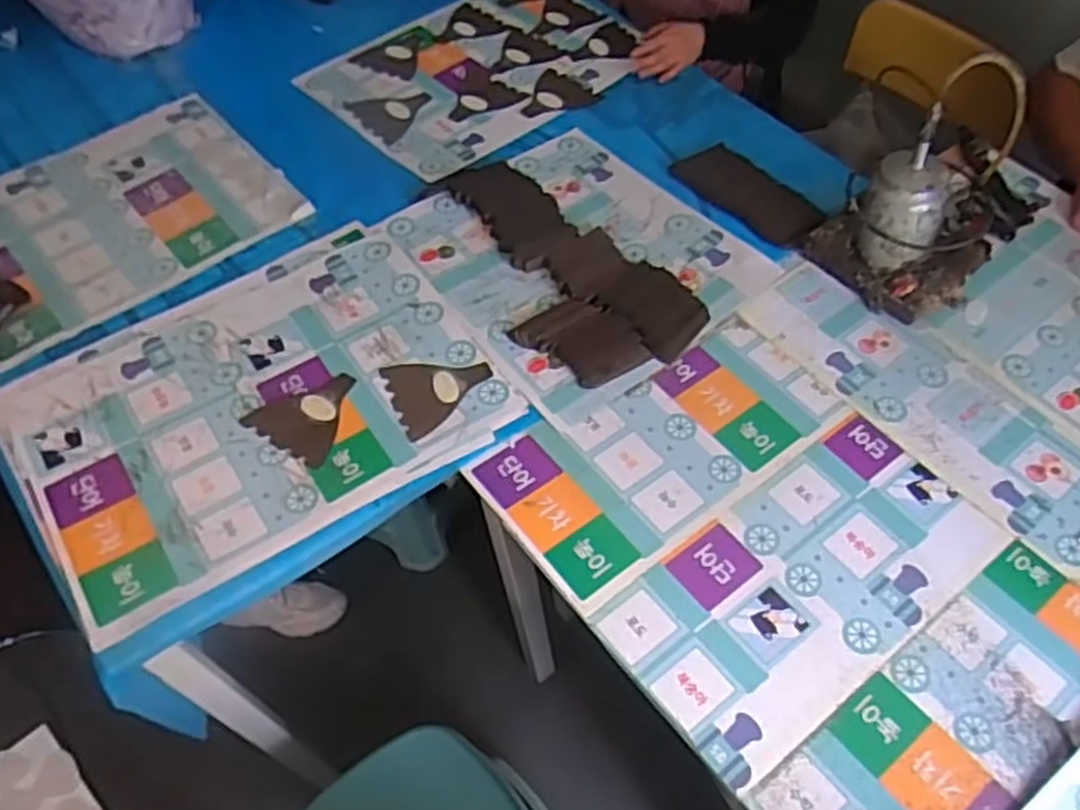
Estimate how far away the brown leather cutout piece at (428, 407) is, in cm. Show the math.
Opposite edges: (378, 372), (493, 372)
Real size ≈ 14.3 cm
Size in the image = 493 − 378 = 115 px
Focal length ≈ 820 px
Distance from the camera = focal length × real size ÷ size in the image = 820 × 14.3 ÷ 115 = 102.0 cm
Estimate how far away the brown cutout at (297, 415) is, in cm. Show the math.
Opposite edges: (346, 373), (293, 458)
Real size ≈ 12.1 cm
Size in the image = √((346 − 293)² + (458 − 373)²) = 100 px
Distance from the camera = focal length × real size ÷ size in the image = 820 × 12.1 ÷ 100 = 99.2 cm
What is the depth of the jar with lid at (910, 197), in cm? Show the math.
Opposite edges: (942, 104), (864, 261)
Real size ≈ 22.6 cm
Size in the image = √((942 − 864)² + (261 − 104)²) = 175 px
Distance from the camera = focal length × real size ÷ size in the image = 820 × 22.6 ÷ 175 = 105.9 cm
